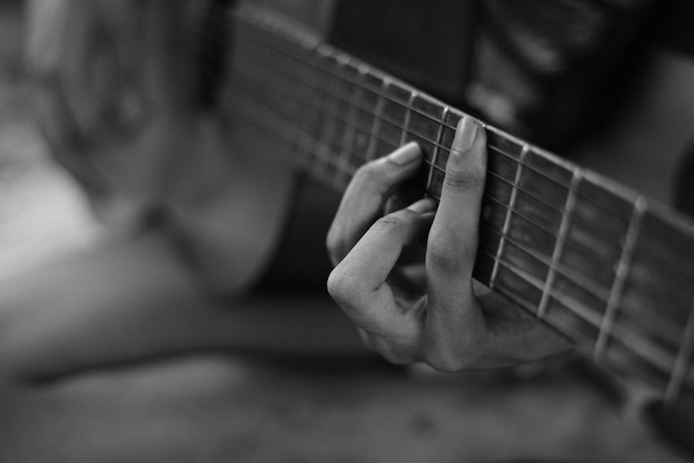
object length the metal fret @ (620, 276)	0.047 metres
